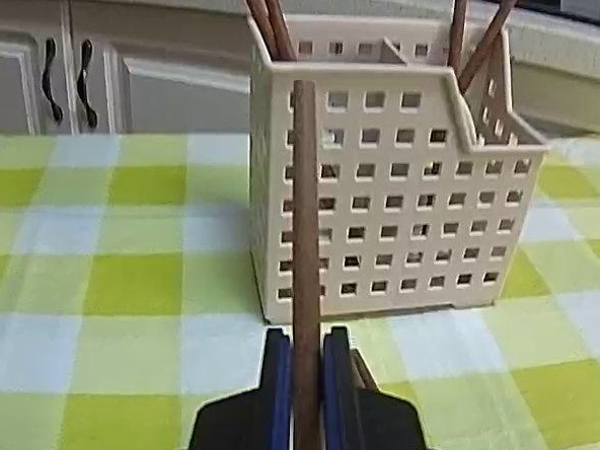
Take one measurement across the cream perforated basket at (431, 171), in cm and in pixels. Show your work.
Actual size ≈ 16.0 cm
Opposite edges: (398, 20), (398, 309)
Size in pixels = 309 - 20 = 289 px
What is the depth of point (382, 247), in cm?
31.6
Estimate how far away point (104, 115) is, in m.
0.848
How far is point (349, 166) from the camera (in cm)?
28.6
